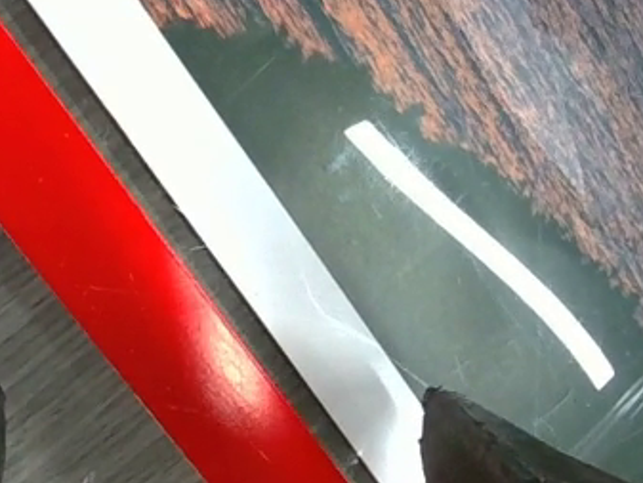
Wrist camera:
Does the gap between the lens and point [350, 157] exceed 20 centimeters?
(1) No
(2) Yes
(1) No
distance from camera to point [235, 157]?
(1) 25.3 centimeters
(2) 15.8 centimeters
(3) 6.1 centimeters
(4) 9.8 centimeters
(2) 15.8 centimeters
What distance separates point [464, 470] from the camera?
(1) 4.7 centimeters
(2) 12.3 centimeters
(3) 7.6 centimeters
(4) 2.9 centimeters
(2) 12.3 centimeters
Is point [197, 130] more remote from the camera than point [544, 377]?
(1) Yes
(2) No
(2) No
